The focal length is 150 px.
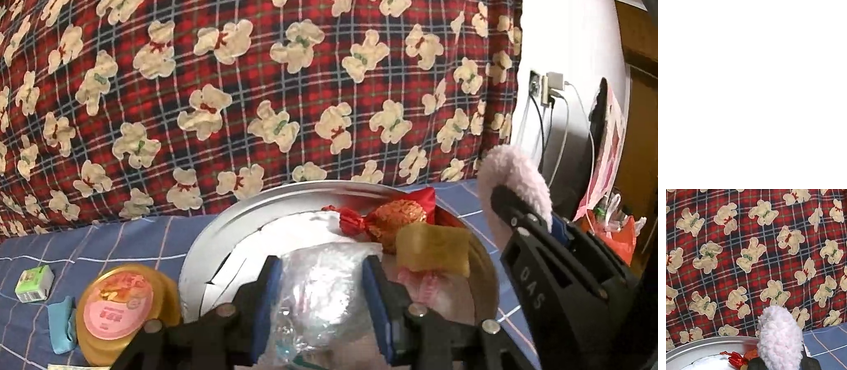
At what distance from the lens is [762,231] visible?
368 millimetres

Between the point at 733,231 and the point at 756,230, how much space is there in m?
0.06

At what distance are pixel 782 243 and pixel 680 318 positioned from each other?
1.058 feet

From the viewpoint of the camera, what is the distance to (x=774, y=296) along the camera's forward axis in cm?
38.4

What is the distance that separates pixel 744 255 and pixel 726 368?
0.26 m

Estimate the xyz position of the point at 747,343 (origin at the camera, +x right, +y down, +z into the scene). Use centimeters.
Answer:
(-2.0, 12.7, 28.5)

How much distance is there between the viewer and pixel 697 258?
34.4cm

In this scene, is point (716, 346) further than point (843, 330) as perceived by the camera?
No

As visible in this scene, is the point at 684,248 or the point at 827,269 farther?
the point at 827,269

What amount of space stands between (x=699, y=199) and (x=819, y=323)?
474 mm

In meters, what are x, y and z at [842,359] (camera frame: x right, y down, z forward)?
(0.177, 0.162, 0.246)

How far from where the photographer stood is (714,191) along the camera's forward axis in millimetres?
333

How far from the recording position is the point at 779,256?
14.79 inches

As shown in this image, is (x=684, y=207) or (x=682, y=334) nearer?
(x=684, y=207)

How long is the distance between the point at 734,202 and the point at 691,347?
1.148 ft

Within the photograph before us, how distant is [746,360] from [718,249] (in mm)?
252

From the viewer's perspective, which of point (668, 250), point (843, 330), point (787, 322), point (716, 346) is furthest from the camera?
point (843, 330)

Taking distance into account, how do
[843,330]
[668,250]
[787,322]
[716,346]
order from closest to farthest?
[787,322] → [716,346] → [668,250] → [843,330]

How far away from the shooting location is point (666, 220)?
31.4 centimetres

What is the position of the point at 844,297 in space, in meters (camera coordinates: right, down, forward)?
(0.271, 0.047, 0.410)

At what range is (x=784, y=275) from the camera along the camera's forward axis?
0.38 metres

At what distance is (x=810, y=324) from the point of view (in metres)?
0.41

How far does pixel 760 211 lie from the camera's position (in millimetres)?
364
